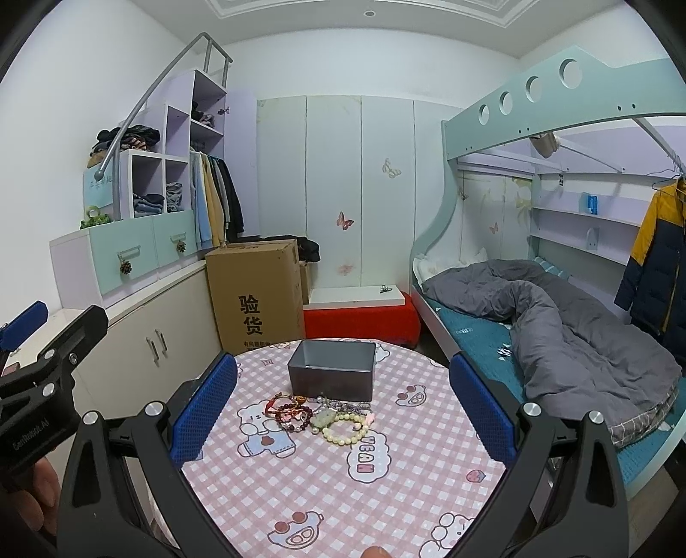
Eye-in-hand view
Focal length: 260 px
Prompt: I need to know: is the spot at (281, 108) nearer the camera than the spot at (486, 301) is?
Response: No

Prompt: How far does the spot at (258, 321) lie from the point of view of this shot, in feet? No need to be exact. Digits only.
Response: 4

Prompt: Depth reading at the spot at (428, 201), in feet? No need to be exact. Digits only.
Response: 6

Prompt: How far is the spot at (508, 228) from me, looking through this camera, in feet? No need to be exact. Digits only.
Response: 6

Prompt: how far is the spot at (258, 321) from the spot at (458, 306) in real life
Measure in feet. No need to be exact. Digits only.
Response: 4

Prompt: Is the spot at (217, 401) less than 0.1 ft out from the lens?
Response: No

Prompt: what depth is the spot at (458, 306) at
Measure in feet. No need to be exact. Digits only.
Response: 5

